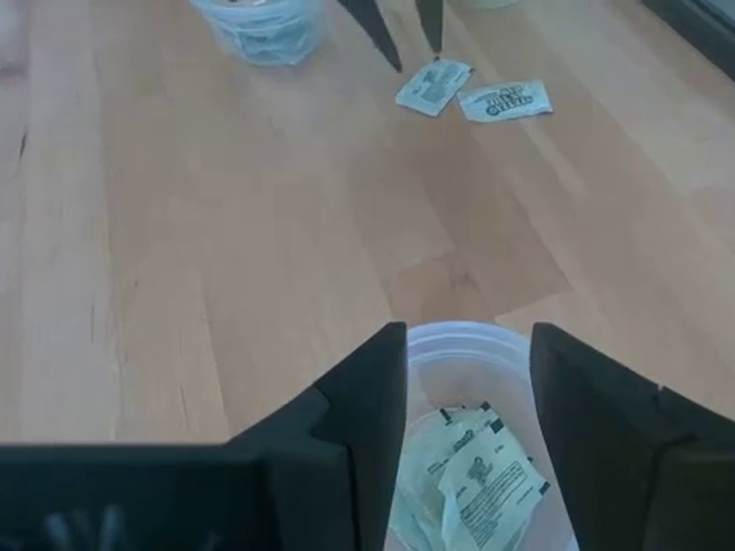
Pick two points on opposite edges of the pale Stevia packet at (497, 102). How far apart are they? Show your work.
Real span ≈ 5.9 cm
Edge pixels: (463, 108), (545, 94)
Apparent span = √((545 - 463)² + (108 - 94)²) = 83 px
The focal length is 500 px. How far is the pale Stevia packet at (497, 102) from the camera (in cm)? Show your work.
Depth = focal length × real span / apparent span = 500 × 5.9 / 83 = 35.5 cm
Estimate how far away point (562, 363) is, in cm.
8.6
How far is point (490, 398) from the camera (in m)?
0.222
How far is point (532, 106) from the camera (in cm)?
34.3
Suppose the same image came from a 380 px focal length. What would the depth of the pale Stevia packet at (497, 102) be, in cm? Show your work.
Depth = focal length × real span / apparent span = 380 × 5.9 / 83 = 27.0 cm
